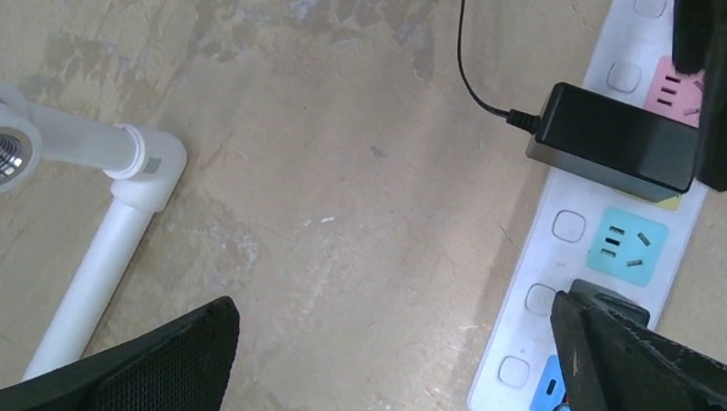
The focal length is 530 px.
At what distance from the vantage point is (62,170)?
40.1 cm

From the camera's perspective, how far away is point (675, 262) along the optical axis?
251 mm

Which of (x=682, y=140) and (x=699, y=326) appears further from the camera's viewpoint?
(x=699, y=326)

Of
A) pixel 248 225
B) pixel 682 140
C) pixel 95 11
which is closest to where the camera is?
pixel 682 140

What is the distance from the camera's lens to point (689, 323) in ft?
0.895

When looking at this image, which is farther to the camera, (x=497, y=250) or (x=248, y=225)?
(x=248, y=225)

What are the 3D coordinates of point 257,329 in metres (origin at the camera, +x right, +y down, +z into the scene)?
(-0.067, 0.081, 0.351)

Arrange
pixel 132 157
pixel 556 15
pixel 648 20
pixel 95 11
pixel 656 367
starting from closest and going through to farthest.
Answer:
pixel 656 367 → pixel 648 20 → pixel 556 15 → pixel 132 157 → pixel 95 11

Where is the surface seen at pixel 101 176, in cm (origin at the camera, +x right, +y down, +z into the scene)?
(-18.1, -2.0, 39.1)

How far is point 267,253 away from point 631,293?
0.728 ft

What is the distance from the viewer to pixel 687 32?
18.9cm

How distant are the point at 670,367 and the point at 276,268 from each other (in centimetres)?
28.9

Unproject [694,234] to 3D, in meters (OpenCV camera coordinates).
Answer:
(0.187, 0.016, 0.274)

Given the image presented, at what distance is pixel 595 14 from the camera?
0.295 metres

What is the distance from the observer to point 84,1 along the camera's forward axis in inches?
15.81

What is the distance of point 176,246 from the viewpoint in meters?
0.371

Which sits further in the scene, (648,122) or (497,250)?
(497,250)

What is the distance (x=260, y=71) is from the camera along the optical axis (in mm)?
358

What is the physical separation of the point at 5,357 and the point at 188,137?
0.213 metres

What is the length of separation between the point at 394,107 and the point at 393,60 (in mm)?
30

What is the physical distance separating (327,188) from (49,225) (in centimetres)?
21.1

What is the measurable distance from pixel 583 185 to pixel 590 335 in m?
0.172

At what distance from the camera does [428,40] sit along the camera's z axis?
32.4cm
